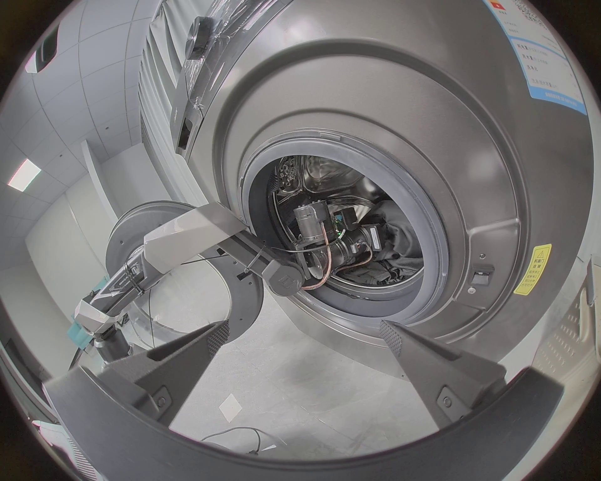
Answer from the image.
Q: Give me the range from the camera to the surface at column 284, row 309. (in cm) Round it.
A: About 55 cm.
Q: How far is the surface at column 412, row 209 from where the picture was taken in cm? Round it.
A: About 11 cm.
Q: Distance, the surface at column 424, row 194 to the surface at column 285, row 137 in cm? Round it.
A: About 14 cm.
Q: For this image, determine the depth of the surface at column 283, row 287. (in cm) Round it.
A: About 25 cm.
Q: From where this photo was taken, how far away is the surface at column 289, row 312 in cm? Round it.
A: About 53 cm.
